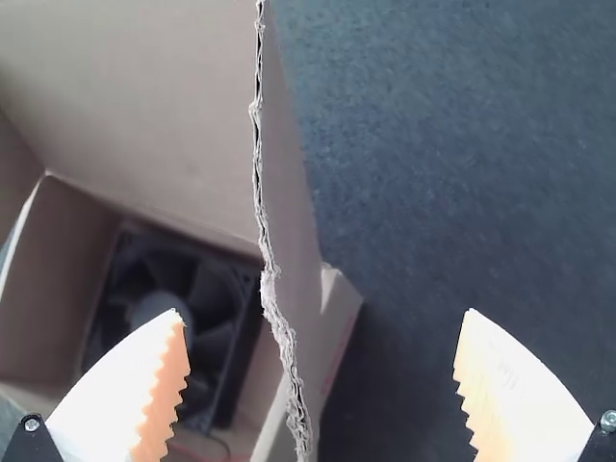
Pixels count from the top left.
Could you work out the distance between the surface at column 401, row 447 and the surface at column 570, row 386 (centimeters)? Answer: 10.0 cm
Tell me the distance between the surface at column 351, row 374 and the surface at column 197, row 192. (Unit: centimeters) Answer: 13.1 cm
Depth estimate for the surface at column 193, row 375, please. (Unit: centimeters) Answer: 27.0 cm
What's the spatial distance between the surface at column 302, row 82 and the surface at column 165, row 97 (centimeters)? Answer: 18.3 cm
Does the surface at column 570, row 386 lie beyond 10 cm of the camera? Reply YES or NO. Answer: YES
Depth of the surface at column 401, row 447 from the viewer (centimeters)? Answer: 26.5 cm
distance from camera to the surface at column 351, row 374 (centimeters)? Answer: 28.1 cm
